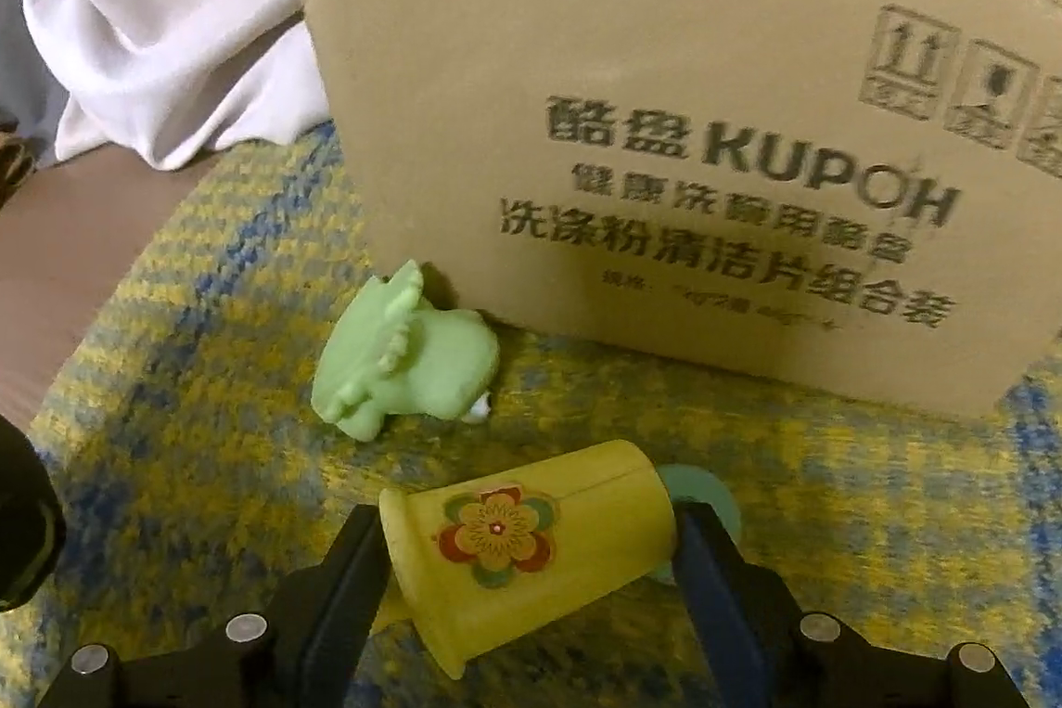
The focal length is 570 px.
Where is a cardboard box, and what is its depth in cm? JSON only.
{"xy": [761, 125], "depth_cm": 11.2}
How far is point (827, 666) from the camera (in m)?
0.062
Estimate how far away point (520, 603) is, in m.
0.100
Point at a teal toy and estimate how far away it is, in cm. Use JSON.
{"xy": [395, 355], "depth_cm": 16.0}
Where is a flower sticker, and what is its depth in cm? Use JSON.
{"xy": [499, 532], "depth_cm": 10.3}
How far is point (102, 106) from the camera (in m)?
0.253
